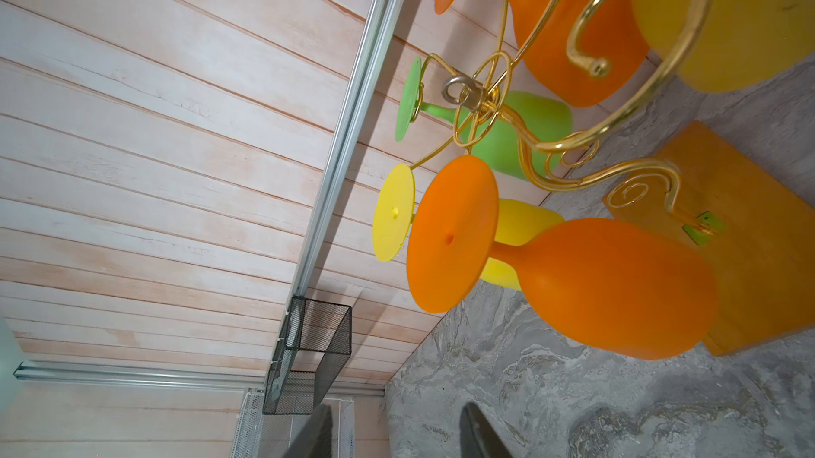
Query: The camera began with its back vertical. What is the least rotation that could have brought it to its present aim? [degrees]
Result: 22°
